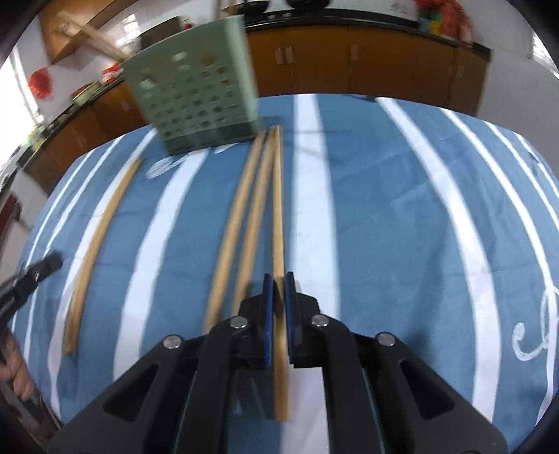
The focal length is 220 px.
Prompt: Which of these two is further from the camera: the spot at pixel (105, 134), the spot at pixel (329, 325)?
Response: spot at pixel (105, 134)

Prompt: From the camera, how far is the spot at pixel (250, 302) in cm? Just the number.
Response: 9.5

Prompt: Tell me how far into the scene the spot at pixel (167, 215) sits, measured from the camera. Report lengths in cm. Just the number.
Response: 17.9

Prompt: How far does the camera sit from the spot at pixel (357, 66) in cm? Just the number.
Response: 95.2

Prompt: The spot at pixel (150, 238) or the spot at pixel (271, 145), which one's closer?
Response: spot at pixel (150, 238)

